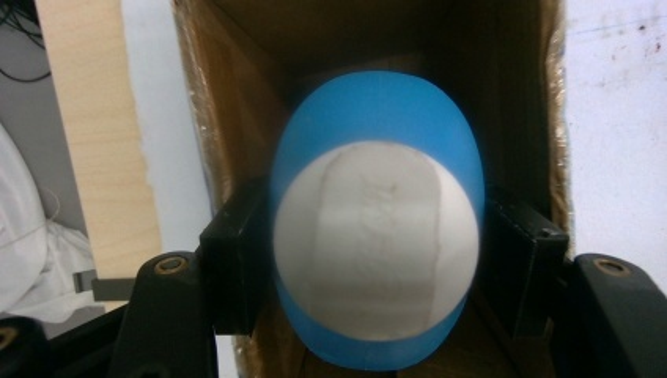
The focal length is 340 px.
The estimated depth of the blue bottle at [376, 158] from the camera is 7 centimetres.
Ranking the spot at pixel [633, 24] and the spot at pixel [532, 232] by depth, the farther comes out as the spot at pixel [633, 24].
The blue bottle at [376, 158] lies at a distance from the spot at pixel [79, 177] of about 33 centimetres.
